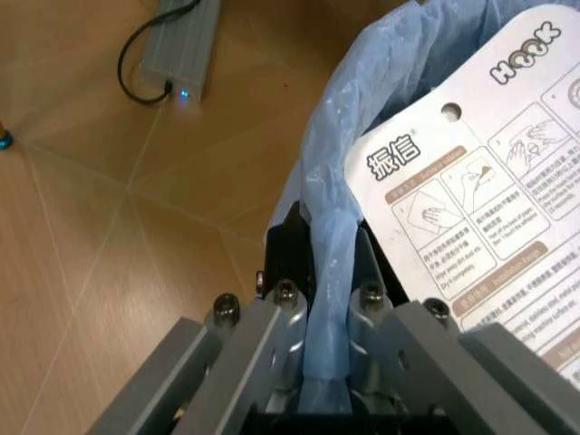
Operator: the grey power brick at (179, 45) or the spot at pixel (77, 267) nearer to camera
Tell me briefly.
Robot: The spot at pixel (77, 267) is nearer.
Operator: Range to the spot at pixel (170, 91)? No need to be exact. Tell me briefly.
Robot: I'd say 68 centimetres.
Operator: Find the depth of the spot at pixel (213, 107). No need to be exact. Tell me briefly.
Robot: Roughly 71 centimetres.
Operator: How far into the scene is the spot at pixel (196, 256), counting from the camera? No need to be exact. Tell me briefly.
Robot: 60 centimetres or so.
